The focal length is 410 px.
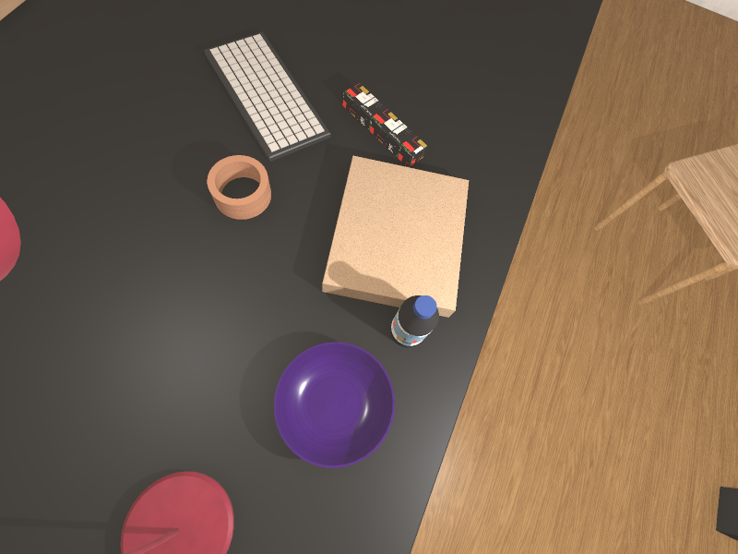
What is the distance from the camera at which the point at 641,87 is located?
7.559 ft

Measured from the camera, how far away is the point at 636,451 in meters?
1.571

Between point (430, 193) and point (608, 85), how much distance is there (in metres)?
2.163

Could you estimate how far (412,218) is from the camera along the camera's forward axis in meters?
0.718

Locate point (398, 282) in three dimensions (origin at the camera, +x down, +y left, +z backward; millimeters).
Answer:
(8, -49, -671)

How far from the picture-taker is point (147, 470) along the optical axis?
1.886 ft

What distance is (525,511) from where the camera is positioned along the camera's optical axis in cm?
145.6

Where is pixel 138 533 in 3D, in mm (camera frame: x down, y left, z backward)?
(330, 297, -533)

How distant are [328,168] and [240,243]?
0.221 metres

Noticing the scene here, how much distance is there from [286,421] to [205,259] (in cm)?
30.2

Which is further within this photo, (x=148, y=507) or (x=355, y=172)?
(x=355, y=172)

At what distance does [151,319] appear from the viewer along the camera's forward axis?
0.651m

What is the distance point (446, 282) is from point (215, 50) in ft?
2.190

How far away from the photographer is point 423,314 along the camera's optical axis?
1.820 feet

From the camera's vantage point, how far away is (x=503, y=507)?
1.453 meters

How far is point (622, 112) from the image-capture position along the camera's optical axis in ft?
7.278

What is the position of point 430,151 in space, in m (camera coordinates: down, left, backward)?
(-0.250, -0.123, -0.827)

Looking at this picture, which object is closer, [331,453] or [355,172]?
[331,453]

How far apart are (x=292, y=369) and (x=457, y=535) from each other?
116.2 centimetres

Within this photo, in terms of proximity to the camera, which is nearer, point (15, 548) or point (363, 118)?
point (15, 548)

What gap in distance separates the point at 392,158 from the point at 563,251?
134.4cm
